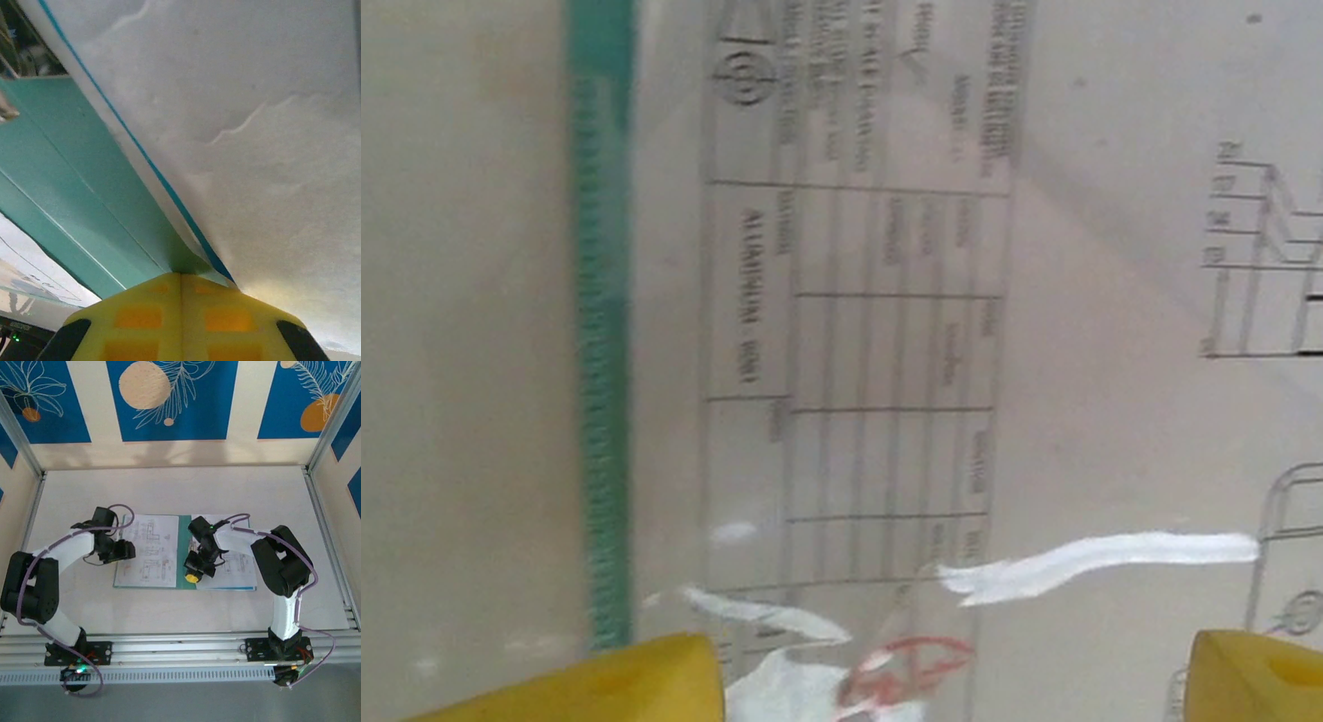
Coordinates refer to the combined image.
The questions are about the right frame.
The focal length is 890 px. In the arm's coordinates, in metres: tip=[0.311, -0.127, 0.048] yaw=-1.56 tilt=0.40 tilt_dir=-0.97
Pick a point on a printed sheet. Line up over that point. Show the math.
Printed sheet: at (1164, 261)
Spot straight below the gripper: (875, 548)
Error right in the picture ≈ 0.042 m
Error up in the picture ≈ 0.038 m
Picture right, in the arm's axes = (cos(yaw), sin(yaw)) = (cos(-1.56), sin(-1.56)) = (0.011, -1.000)
Picture up, in the arm's axes = (-sin(yaw), cos(yaw)) = (1.000, 0.011)
Move = error right · picture right + error up · picture up = 0.042 · (0.011, -1.000) + 0.038 · (1.000, 0.011) = (0.038, -0.042) m
Target = tip + move = (0.311, -0.127) + (0.038, -0.042) = (0.349, -0.169) m
Distance to move = √(0.038² + (-0.042)²) = 0.057 m
Lined up to begin with (within 0.02 m)? 0.057 ≥ 0.02, so no
